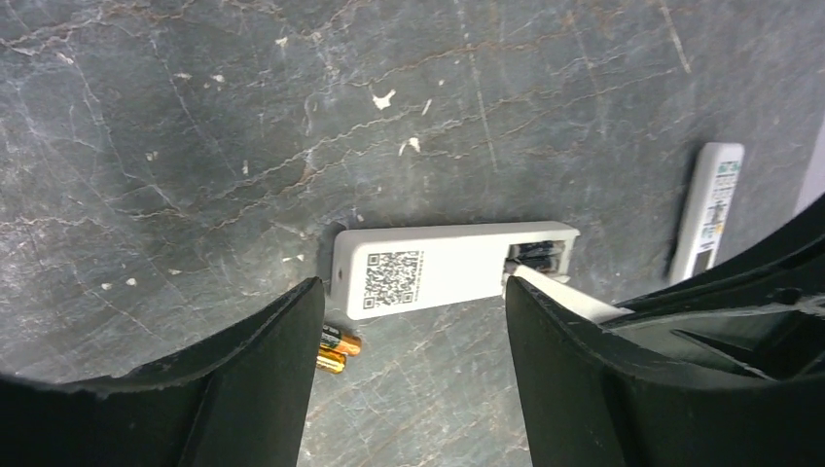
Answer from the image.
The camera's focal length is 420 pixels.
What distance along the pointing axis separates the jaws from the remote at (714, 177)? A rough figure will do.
16 cm
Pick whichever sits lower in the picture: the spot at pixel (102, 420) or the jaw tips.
the spot at pixel (102, 420)
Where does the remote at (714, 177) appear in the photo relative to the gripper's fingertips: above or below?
above
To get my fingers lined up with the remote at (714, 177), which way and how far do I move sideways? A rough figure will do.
24 cm right
